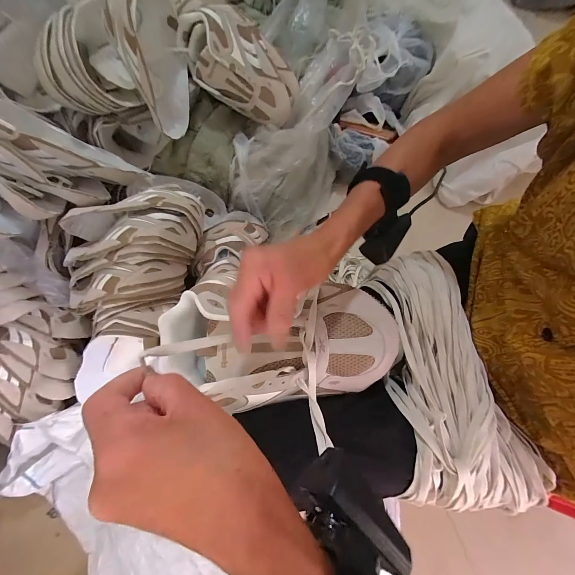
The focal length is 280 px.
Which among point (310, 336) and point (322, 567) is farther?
point (310, 336)

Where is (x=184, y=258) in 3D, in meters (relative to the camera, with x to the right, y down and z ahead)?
(-0.214, -0.060, 0.573)

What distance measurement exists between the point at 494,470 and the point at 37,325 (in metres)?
0.82

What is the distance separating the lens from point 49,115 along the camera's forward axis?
24.23 inches

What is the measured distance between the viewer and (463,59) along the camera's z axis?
0.63 m

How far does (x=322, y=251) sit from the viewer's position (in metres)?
0.23

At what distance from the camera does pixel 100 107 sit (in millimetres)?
576

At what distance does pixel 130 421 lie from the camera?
12.8 cm

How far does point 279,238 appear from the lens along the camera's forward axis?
0.78m

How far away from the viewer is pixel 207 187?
70.1cm

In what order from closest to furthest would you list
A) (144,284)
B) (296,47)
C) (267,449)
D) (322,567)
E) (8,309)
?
(322,567)
(267,449)
(144,284)
(8,309)
(296,47)

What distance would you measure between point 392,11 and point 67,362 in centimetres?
131.8

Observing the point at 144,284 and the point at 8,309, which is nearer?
the point at 144,284

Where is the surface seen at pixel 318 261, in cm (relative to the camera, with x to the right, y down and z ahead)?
(2.5, -2.1, 22.5)

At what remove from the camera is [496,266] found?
32.1cm

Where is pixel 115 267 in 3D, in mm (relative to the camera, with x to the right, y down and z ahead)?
(-318, -36, 511)

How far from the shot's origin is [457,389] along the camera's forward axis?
297 mm

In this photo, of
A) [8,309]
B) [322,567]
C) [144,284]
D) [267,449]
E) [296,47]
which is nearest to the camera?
[322,567]

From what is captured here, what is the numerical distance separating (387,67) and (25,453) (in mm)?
1227

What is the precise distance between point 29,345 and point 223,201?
541 millimetres

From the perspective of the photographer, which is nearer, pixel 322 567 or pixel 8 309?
pixel 322 567

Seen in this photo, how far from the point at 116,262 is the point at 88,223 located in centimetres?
13.7

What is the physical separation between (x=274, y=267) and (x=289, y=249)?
0.084ft
